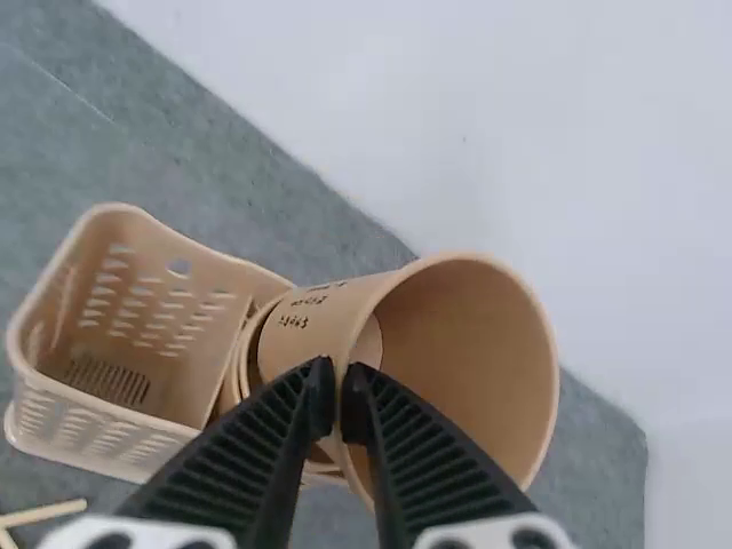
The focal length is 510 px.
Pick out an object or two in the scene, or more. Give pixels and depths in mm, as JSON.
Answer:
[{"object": "basket", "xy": [116, 332], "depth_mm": 292}]

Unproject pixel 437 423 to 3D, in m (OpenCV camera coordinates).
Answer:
(0.012, 0.029, 0.101)

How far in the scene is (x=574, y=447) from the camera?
0.557 meters

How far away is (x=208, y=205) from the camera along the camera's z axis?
41.7 centimetres

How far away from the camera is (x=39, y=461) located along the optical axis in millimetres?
287

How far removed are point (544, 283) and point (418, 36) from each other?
26.3cm

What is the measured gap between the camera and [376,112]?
0.429 metres

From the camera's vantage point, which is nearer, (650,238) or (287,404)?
(287,404)

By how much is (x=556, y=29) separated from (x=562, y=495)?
1.396ft

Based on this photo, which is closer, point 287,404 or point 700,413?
point 287,404

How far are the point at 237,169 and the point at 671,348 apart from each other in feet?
1.515

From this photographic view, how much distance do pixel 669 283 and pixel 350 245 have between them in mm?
294

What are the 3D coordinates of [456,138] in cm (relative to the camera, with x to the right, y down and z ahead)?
(6.6, -11.2, 42.6)

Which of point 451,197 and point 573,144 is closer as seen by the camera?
point 573,144

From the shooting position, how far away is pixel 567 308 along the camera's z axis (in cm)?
52.6

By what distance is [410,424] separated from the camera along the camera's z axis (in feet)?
0.333

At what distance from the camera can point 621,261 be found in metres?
0.469

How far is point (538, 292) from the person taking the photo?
20.54 inches
